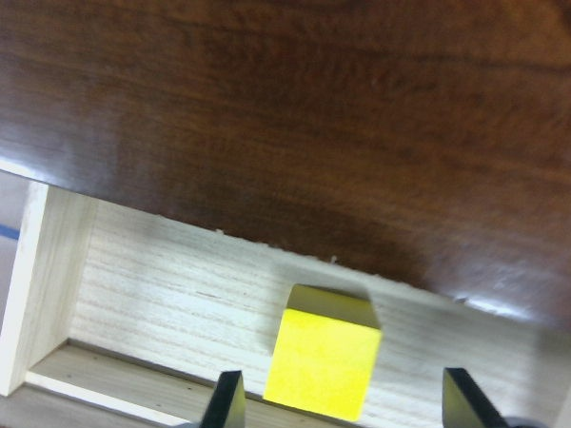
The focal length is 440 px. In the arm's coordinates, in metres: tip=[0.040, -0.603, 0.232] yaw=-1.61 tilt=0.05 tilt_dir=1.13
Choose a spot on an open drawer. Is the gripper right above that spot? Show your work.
Open drawer: at (172, 295)
Spot straight below the gripper: (337, 336)
Offset right in the picture ~ -0.098 m
Offset up in the picture ~ 0.009 m
Picture right, in the arm's axes = (cos(yaw), sin(yaw)) = (cos(-1.61), sin(-1.61)) = (-0.039, -0.999)
Picture up, in the arm's axes = (-sin(yaw), cos(yaw)) = (0.999, -0.039)
Move = offset right * picture right + offset up * picture up = -0.098 * (-0.039, -0.999) + 0.009 * (0.999, -0.039) = (0.013, 0.098) m
Target = tip + move = (0.040, -0.603) + (0.013, 0.098) = (0.053, -0.505) m
Length of the move = sqrt(0.013**2 + 0.098**2) = 0.099 m
Lined up (within 0.02 m)? 0.099 >= 0.02, so no
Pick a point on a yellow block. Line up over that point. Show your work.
Yellow block: at (323, 366)
Spot straight below the gripper: (337, 336)
Offset right in the picture ~ -0.007 m
Offset up in the picture ~ -0.015 m
Picture right, in the arm's axes = (cos(yaw), sin(yaw)) = (cos(-1.61), sin(-1.61)) = (-0.039, -0.999)
Picture up, in the arm's axes = (-sin(yaw), cos(yaw)) = (0.999, -0.039)
Move = offset right * picture right + offset up * picture up = -0.007 * (-0.039, -0.999) + (-0.015) * (0.999, -0.039) = (-0.015, 0.008) m
Target = tip + move = (0.040, -0.603) + (-0.015, 0.008) = (0.025, -0.595) m
Length of the move = sqrt((-0.015)**2 + 0.008**2) = 0.017 m
Lined up before moving (within 0.02 m)? 0.017 < 0.02, so yes
